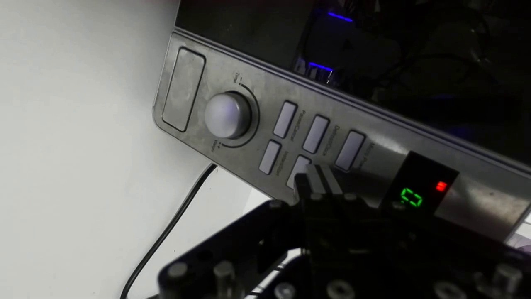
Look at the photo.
Operator: Which side of the frame, right or left, is free of the lit display?
1. right
2. left
Robot: 2.
Operator: From the camera's view, would pushing the lit display on its left side make it slide toward the fat round knob?
1. yes
2. no
Robot: 2.
